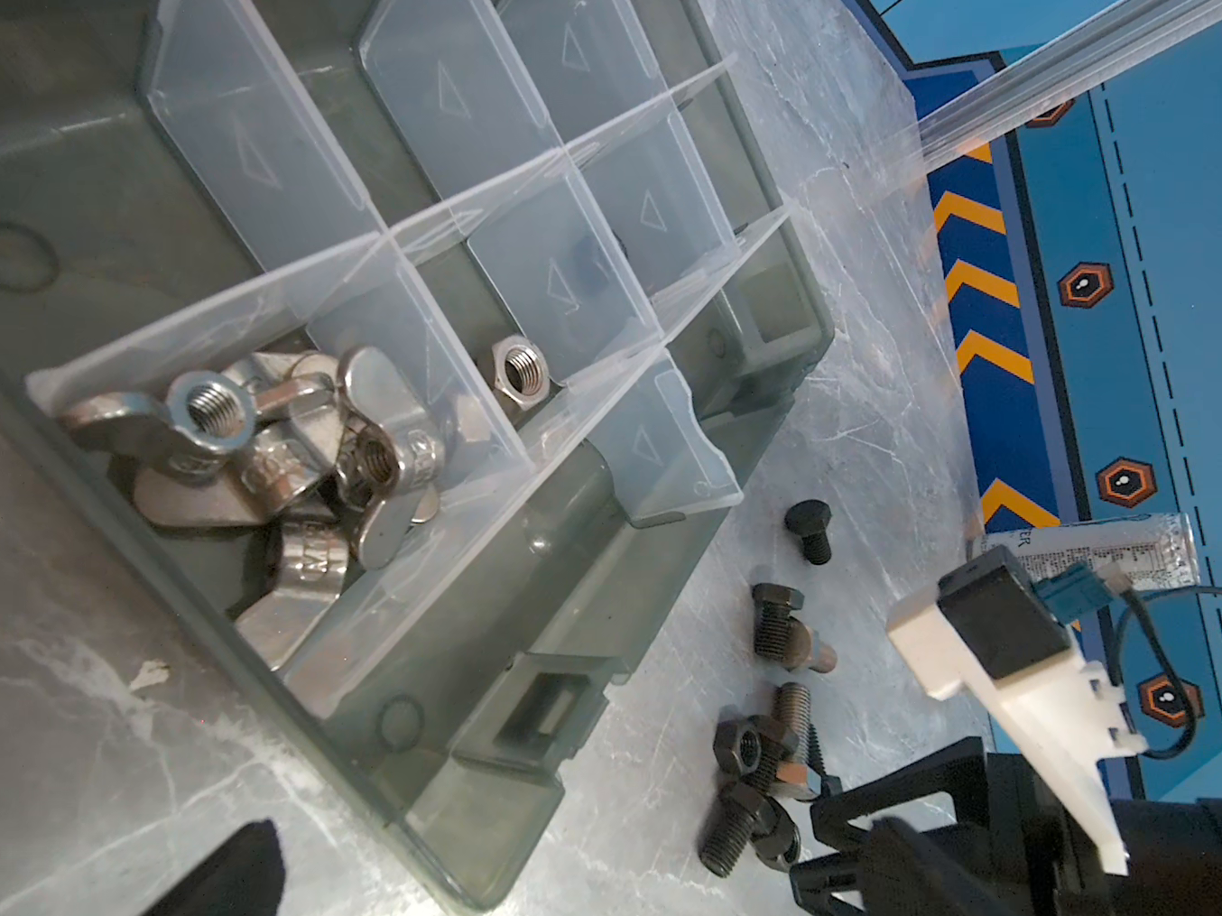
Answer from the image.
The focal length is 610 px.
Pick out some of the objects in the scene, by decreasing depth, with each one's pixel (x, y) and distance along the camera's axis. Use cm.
black bolt: [809, 520]; 34.1 cm
black bolt: [775, 605]; 30.8 cm
black hex nut: [736, 744]; 27.2 cm
black bolt: [730, 832]; 26.0 cm
silver hex nut: [516, 371]; 21.8 cm

